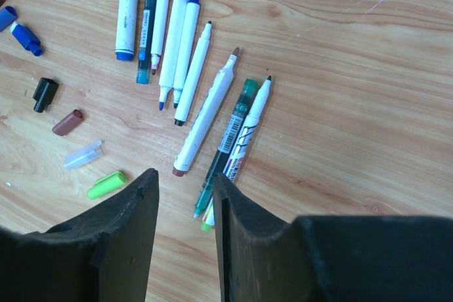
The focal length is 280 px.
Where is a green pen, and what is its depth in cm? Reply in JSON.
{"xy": [250, 85], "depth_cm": 21.0}
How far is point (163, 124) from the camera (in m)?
0.24
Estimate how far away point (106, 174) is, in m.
0.27
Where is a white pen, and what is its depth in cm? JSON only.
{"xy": [201, 48], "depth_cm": 21.8}
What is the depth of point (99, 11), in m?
0.25
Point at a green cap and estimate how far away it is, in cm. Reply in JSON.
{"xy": [114, 180], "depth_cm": 25.2}
